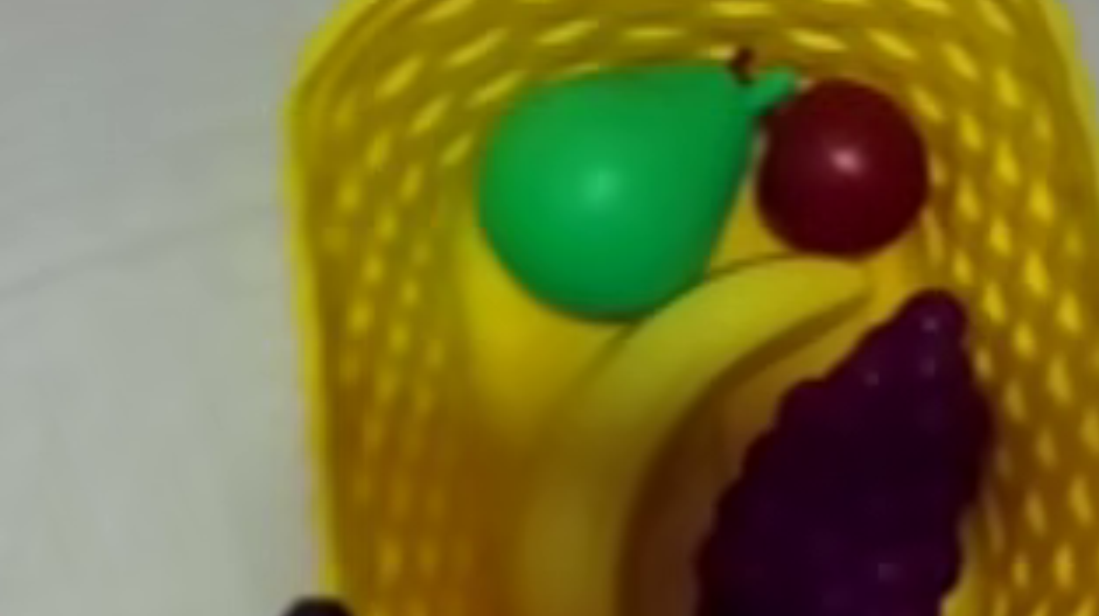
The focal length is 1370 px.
After a 180-degree roll of the camera about its lens axis, is the small red fruit at [838, 166] pictured to the left or right of the pear at [603, 187]?
Left
Which direction, as seen by the camera, would carry the small red fruit at [838, 166] away from the pear at [603, 187] rather than toward it: left or right?
Right
If this photo were cut into a left photo and a right photo, which one, left or right, would the yellow basket at [383, 369] mostly be missing from?
Right
